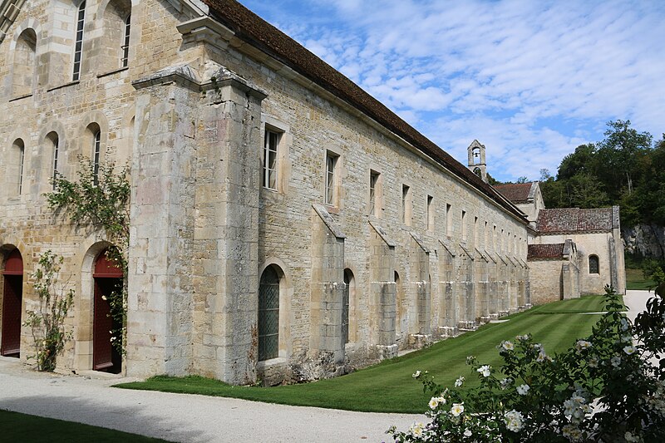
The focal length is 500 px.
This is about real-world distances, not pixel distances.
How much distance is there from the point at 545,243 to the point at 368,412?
46.7 m

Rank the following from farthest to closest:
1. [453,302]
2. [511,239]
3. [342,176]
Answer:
[511,239], [453,302], [342,176]

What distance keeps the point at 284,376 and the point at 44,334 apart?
230 inches

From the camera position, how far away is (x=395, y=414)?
736 centimetres

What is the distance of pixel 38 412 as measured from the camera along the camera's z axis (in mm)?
7035

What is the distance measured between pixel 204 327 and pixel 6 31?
11.0 meters

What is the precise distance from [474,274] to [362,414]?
2067cm

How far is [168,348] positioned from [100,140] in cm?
535

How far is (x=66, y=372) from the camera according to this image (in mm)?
11383

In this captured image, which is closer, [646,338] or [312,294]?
[646,338]

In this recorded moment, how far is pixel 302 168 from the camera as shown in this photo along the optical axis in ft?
42.9

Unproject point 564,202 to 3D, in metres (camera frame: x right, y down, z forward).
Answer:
(35.12, -2.89, 75.38)

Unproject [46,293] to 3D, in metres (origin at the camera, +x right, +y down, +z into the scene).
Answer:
(-6.81, 1.73, 11.90)

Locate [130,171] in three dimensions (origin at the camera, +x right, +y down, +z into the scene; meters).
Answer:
(-4.39, -1.08, 10.82)

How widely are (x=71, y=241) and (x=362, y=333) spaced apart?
867cm

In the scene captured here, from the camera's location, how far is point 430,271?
71.7 feet

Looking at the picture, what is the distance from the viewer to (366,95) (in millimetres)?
20688

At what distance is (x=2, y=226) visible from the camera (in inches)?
521

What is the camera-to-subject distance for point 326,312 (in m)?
12.8

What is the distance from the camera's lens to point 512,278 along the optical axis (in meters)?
36.0

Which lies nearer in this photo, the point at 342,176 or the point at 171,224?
the point at 171,224

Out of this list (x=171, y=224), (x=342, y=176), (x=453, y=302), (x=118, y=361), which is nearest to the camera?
(x=171, y=224)

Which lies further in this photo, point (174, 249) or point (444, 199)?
point (444, 199)
